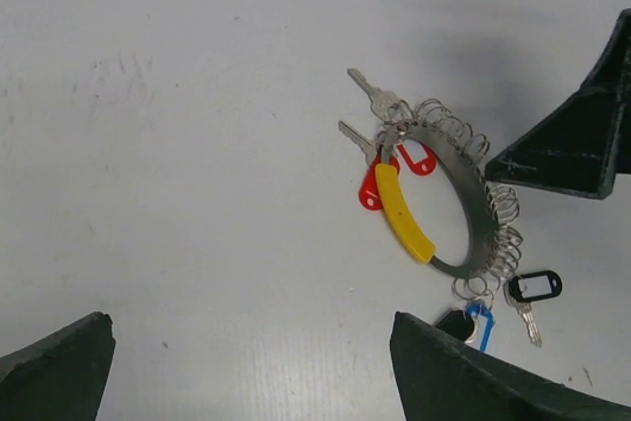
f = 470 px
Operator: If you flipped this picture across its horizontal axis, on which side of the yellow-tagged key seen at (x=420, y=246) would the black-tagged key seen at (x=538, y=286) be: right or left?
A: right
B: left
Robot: A: right
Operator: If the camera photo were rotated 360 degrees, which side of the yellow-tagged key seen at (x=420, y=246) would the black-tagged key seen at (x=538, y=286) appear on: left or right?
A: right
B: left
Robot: A: right
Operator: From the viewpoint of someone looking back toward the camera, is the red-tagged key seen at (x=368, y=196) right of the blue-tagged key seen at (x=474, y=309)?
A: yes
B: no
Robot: A: yes
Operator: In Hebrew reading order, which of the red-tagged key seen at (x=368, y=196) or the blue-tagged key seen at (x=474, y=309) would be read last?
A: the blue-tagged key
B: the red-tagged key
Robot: B: the red-tagged key
